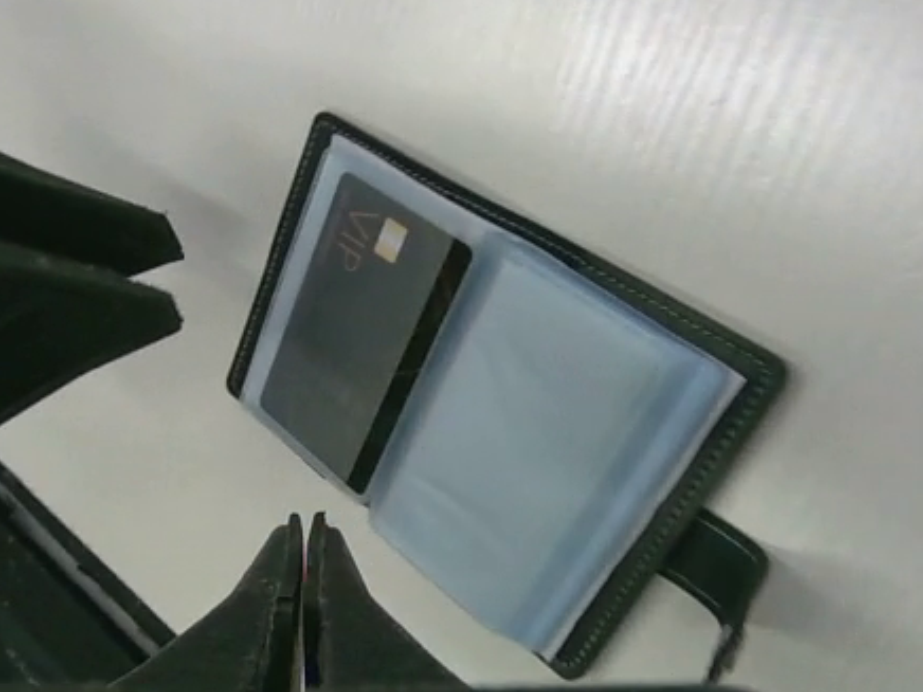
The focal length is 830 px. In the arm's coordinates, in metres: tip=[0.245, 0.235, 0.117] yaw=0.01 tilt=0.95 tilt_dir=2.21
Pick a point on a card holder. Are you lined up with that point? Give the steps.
Card holder: at (532, 417)
Where the gripper would land, going straight down: (541, 466)
Error right in the image ≈ -0.003 m
Error up in the image ≈ 0.013 m
Image right, in the arm's axes = (cos(yaw), sin(yaw)) = (cos(0.01), sin(0.01)) = (1.000, 0.010)
Image up, in the arm's axes = (-sin(yaw), cos(yaw)) = (-0.010, 1.000)
Move = error right * image right + error up * image up = -0.003 * (1.000, 0.010) + 0.013 * (-0.010, 1.000) = (-0.003, 0.013) m
Target = tip + move = (0.245, 0.235) + (-0.003, 0.013) = (0.242, 0.248) m
Length of the move = sqrt((-0.003)^2 + 0.013^2) = 0.013 m
Lined up (within 0.02 m)? 0.013 < 0.02, so yes
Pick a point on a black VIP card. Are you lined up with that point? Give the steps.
Black VIP card: at (386, 271)
Where the gripper would land, going straight down: (541, 466)
Error right in the image ≈ -0.050 m
Error up in the image ≈ 0.052 m
Image right, in the arm's axes = (cos(yaw), sin(yaw)) = (cos(0.01), sin(0.01)) = (1.000, 0.010)
Image up, in the arm's axes = (-sin(yaw), cos(yaw)) = (-0.010, 1.000)
Move = error right * image right + error up * image up = -0.050 * (1.000, 0.010) + 0.052 * (-0.010, 1.000) = (-0.051, 0.051) m
Target = tip + move = (0.245, 0.235) + (-0.051, 0.051) = (0.194, 0.286) m
Length of the move = sqrt((-0.051)^2 + 0.051^2) = 0.072 m
Lined up (within 0.02 m)? 0.072 >= 0.02, so no
